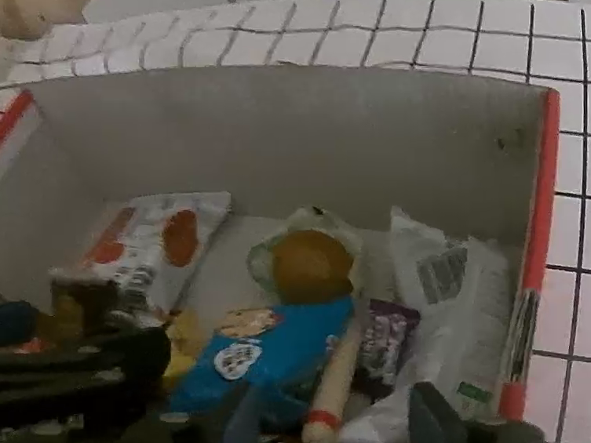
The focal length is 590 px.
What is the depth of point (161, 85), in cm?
26.1
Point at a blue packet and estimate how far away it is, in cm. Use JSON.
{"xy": [275, 349], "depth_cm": 21.5}
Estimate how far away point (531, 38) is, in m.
0.366
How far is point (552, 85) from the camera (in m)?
0.339
